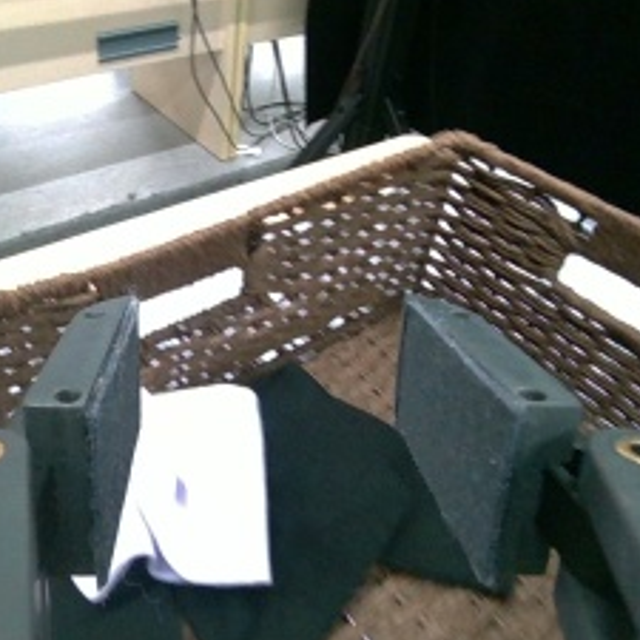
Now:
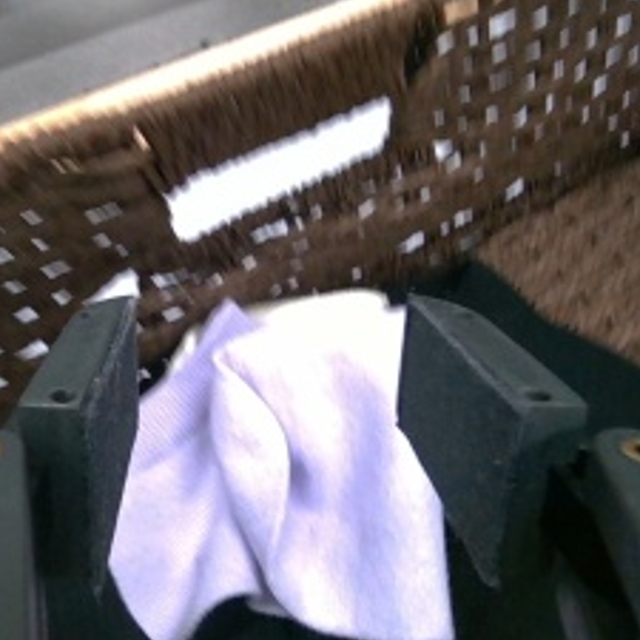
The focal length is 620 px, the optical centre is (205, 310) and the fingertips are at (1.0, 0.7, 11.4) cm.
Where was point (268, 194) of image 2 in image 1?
[168, 321]
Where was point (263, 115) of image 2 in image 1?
[162, 275]
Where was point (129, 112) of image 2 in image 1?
[87, 272]
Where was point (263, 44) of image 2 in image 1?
[161, 235]
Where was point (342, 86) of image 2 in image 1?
[208, 260]
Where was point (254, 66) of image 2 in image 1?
[156, 248]
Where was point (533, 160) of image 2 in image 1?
[342, 304]
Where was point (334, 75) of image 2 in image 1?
[202, 254]
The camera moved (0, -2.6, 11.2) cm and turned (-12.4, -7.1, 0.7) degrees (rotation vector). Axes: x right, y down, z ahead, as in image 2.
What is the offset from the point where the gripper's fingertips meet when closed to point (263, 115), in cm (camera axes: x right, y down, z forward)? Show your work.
Same point in image 1: (162, 275)
Lens distortion: small, but the shift is too small to rely on once the turn is undone
Depth by eye ≈ 16.1 cm
Right of the camera = (x - centre x) × depth / focal length = (263 - 205) × 16.1 / 620 = 1.5 cm
Down from the camera = (y - centre y) × depth / focal length = (115 - 310) × 16.1 / 620 = -5.1 cm
From the fingertips = (right, down, depth) - fingertips = (1.5, -5.1, 16.1) - (1.0, 0.7, 11.4) = (0.5, -5.8, 4.7) cm
Is that point where the fingertips would close? no
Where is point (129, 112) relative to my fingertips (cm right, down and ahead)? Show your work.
Same point in image 1: (87, 272)
Lens distortion: small
With the camera's turn undone = (87, 272) rotated by (12.4, 7.1, -0.7) degrees = (161, 136)
Parallax in x = 161 - 129 = 32 px
Pixels from centre = 161 - 205 = -44 px
Depth = (focal length × move right - pixels from centre × move ahead) / parallax = (620 × 0 - (-44) × 11.2) / 32 = (0 - (-492.8)) / 32 = 492.8 / 32 = 15.4 cm
Right of the camera = (x - centre x) × depth / focal length = (129 - 205) × 15.4 / 620 = -1.9 cm
Down from the camera = (y - centre y) × depth / focal length = (112 - 310) × 15.4 / 620 = -4.9 cm
From the fingertips = (right, down, depth) - fingertips = (-1.9, -4.9, 15.4) - (1.0, 0.7, 11.4) = (-2.9, -5.6, 4.0) cm
Is that point where the fingertips would close? no
